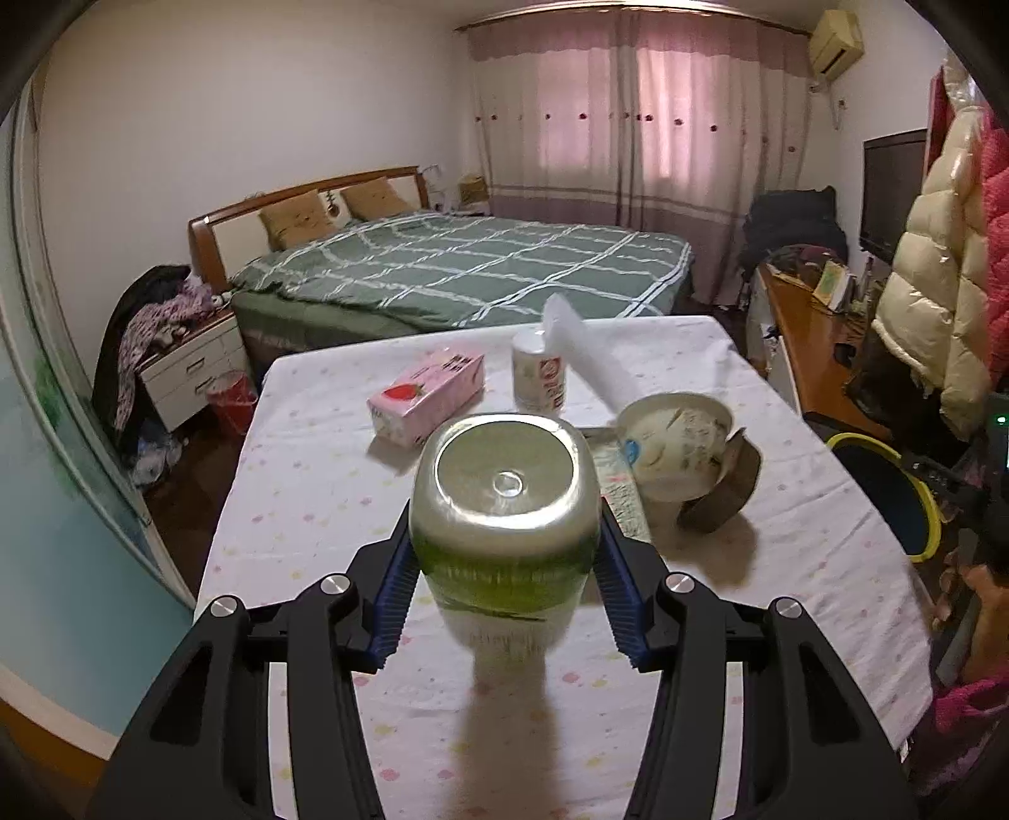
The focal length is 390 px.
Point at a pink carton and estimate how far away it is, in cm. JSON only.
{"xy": [426, 397], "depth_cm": 33.6}
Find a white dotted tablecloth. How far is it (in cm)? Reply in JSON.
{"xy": [303, 505], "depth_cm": 28.6}
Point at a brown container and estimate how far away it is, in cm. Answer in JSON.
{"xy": [726, 499], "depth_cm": 21.6}
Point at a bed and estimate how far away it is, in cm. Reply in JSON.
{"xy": [473, 264], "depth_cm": 152.6}
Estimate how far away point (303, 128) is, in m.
1.77
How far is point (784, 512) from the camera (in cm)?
25.7
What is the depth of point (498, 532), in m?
0.09
